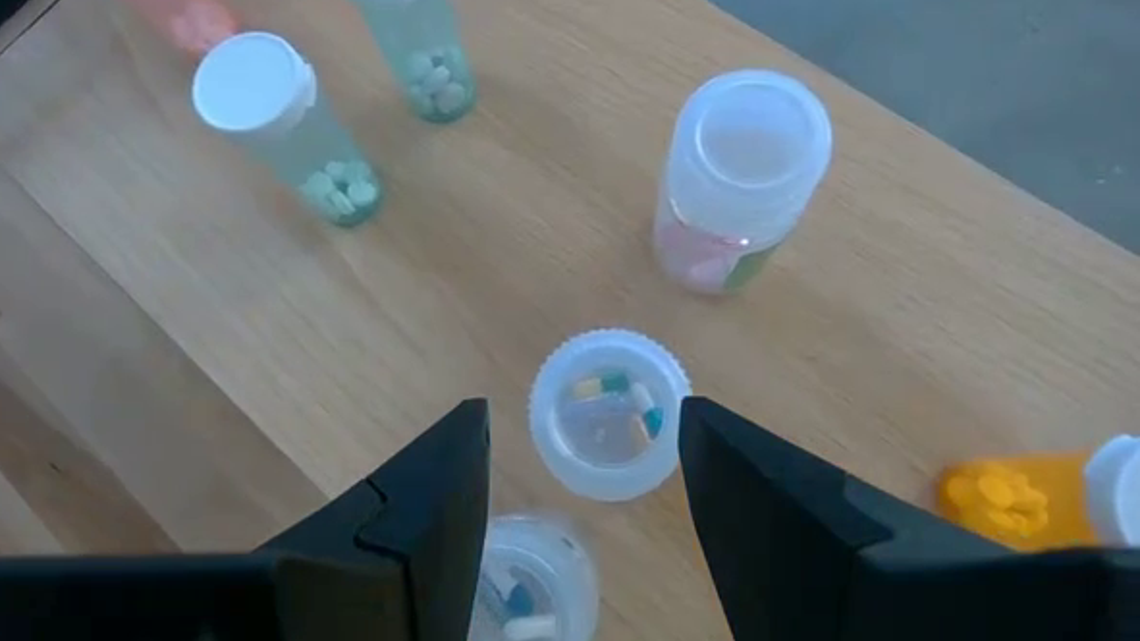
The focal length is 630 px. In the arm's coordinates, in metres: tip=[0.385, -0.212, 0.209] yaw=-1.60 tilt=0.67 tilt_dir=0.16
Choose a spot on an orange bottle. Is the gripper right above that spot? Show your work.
Orange bottle: pixel (1023, 499)
Spot straight below the gripper: (597, 425)
Offset right in the image ≈ 0.098 m
Offset up in the image ≈ -0.012 m
Image right, in the arm's axes = (cos(yaw), sin(yaw)) = (cos(-1.60), sin(-1.60)) = (-0.029, -1.000)
Image up, in the arm's axes = (-sin(yaw), cos(yaw)) = (1.000, -0.029)
Move = offset right * image right + offset up * image up = 0.098 * (-0.029, -1.000) + (-0.012) * (1.000, -0.029) = (-0.015, -0.098) m
New position = tip + move = (0.385, -0.212) + (-0.015, -0.098) = (0.370, -0.310) m
Length of the move = sqrt((-0.015)^2 + (-0.098)^2) = 0.099 m
Lined up (within 0.02 m)? 0.099 >= 0.02, so no
